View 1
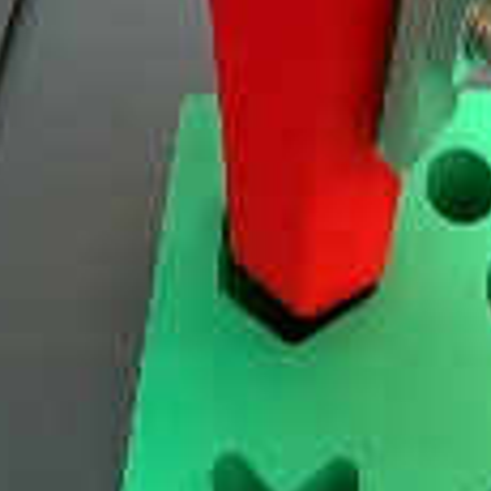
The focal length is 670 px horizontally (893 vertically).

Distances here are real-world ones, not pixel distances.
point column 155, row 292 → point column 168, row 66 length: 126 millimetres
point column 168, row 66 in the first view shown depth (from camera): 309 millimetres
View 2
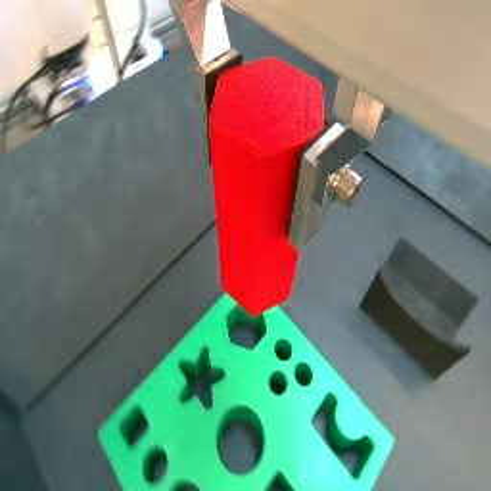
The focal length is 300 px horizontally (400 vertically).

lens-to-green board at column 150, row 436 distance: 323 millimetres
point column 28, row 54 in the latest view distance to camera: 655 millimetres
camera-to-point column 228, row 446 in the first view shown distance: 184 millimetres
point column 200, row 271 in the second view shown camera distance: 474 millimetres
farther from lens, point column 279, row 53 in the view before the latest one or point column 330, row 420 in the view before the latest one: point column 330, row 420 in the view before the latest one
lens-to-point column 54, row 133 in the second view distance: 376 millimetres
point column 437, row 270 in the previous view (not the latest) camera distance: 195 millimetres
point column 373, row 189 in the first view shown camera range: 153 millimetres
